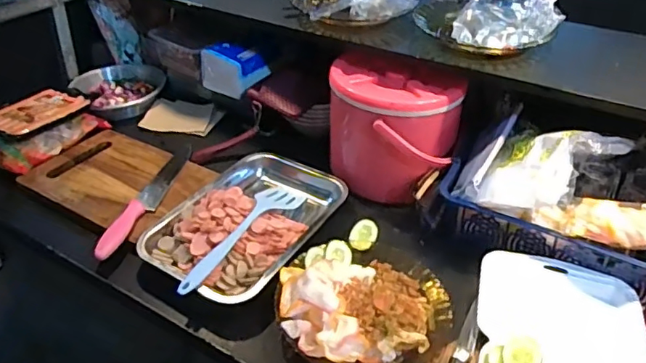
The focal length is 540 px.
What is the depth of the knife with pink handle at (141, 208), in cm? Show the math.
Edges: (191, 153), (95, 257)
Physical size ≈ 23.5 cm
Size in the image = √((191 - 95)² + (257 - 153)²) = 142 px
Distance = focal length · physical size / size in the image = 540 · 23.5 / 142 = 89.4 cm
